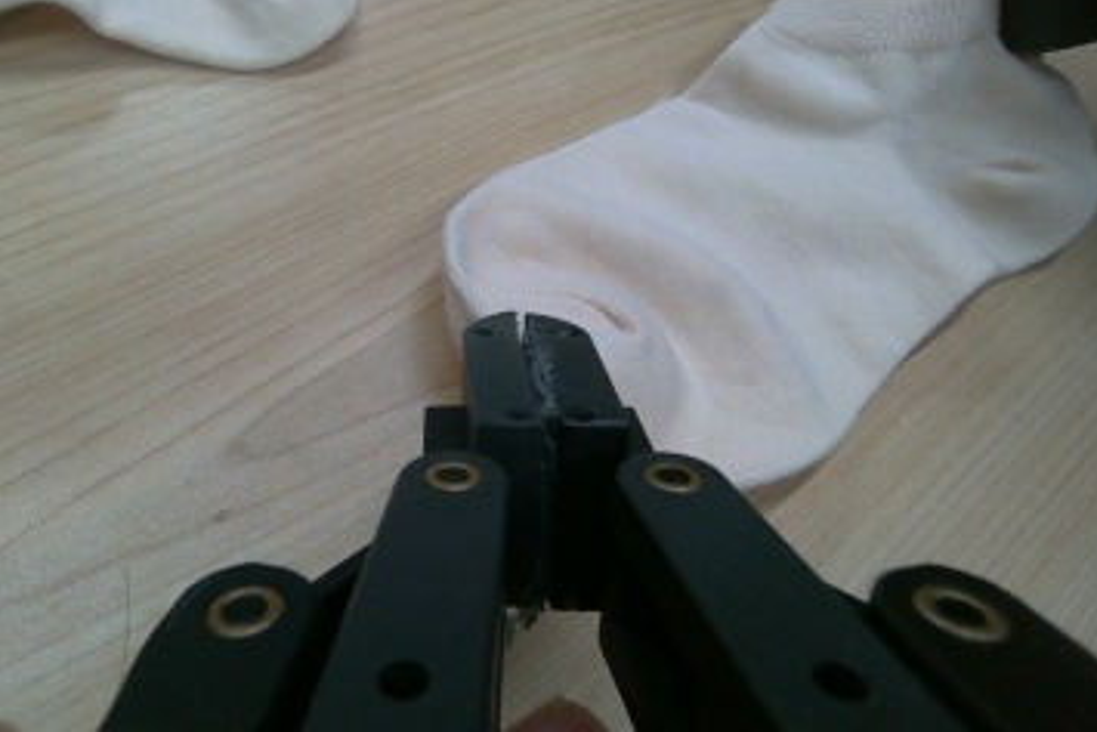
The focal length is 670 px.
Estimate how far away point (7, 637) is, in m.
0.092
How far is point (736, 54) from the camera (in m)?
0.167
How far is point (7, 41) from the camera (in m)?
0.141
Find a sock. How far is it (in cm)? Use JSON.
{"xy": [764, 230], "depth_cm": 14.6}
